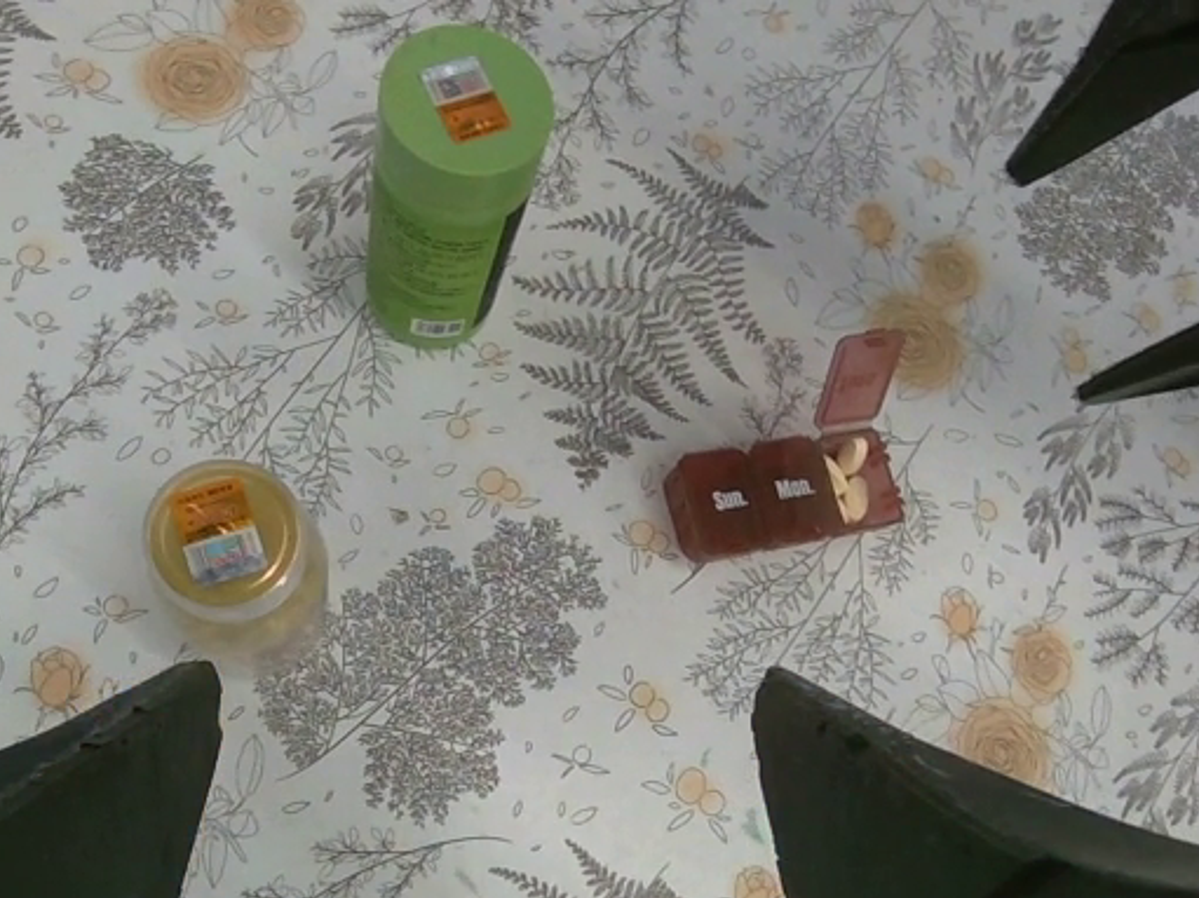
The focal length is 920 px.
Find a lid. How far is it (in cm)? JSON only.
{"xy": [866, 357], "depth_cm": 32.7}
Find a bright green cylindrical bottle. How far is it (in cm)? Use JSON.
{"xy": [465, 99], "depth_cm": 25.3}
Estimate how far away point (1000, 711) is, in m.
0.356
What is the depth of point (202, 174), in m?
0.351
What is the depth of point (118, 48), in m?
0.357
